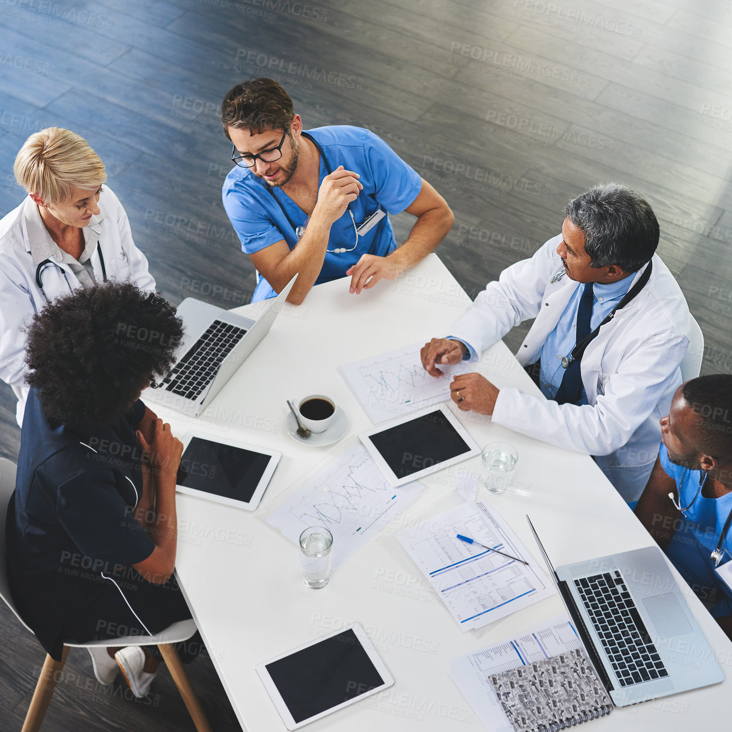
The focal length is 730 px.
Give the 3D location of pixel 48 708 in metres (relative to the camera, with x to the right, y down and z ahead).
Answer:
(-1.03, 1.11, 2.35)

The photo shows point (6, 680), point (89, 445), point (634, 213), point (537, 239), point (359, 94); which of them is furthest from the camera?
point (359, 94)

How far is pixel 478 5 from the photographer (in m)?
5.44

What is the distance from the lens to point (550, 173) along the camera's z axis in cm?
432

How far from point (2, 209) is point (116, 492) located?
288 cm

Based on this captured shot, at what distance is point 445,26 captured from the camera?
5.25 meters

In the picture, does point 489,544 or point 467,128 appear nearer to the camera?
point 489,544

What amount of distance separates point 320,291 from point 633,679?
58.1 inches

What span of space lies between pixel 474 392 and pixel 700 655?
86 centimetres

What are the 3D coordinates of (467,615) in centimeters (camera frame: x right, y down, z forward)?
(23, 58, 167)

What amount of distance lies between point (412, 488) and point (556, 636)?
0.51 metres

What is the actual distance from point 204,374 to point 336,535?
2.21 feet

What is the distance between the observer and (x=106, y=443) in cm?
171

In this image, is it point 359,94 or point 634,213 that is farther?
point 359,94

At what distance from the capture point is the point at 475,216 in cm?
407

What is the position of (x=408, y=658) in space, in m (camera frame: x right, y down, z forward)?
(0.09, 0.65, 1.61)

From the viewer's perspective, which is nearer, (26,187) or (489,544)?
(489,544)

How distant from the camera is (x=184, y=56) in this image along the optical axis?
4910mm

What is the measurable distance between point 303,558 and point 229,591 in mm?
193

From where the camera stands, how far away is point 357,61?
493 centimetres

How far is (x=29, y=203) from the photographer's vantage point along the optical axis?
226 centimetres

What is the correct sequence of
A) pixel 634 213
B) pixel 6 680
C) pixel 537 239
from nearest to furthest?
pixel 634 213 → pixel 6 680 → pixel 537 239

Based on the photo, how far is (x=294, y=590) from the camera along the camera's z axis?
5.62 ft
